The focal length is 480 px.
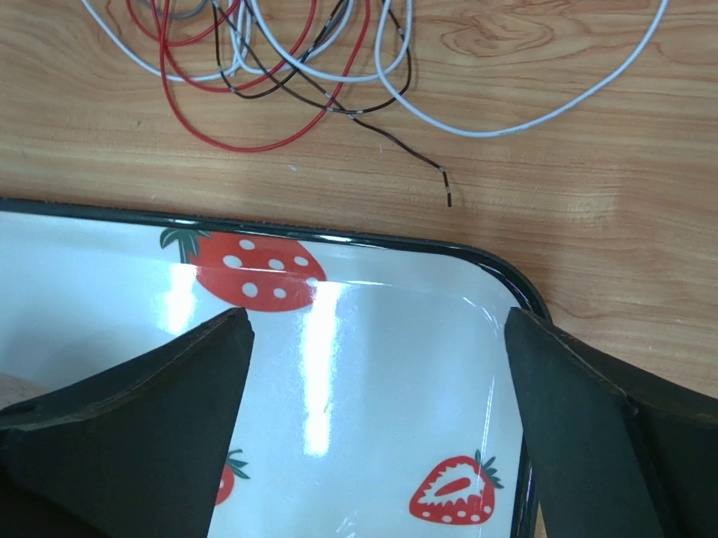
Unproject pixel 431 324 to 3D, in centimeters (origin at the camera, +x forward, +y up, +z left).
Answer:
(20.7, -2.4, -3.2)

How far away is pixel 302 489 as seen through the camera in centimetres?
22.5

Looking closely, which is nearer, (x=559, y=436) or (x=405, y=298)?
(x=559, y=436)

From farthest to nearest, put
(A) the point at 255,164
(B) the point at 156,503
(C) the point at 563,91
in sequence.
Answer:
(A) the point at 255,164, (C) the point at 563,91, (B) the point at 156,503

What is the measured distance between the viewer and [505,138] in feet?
0.659

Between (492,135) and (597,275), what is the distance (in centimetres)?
7.2

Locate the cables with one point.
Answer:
(277, 67)

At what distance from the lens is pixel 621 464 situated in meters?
0.075

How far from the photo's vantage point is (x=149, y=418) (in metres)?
0.087

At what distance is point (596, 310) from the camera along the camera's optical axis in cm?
19.5

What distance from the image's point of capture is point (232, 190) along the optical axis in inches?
9.08

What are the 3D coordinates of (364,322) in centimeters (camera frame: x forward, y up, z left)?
(21.5, -2.4, -0.3)

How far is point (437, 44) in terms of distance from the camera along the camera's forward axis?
20.6 cm

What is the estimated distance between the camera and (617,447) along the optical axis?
0.076m

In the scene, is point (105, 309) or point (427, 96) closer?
point (427, 96)

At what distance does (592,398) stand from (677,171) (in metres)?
0.146

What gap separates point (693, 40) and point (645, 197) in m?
0.064

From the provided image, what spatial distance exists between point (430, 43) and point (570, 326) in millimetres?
135
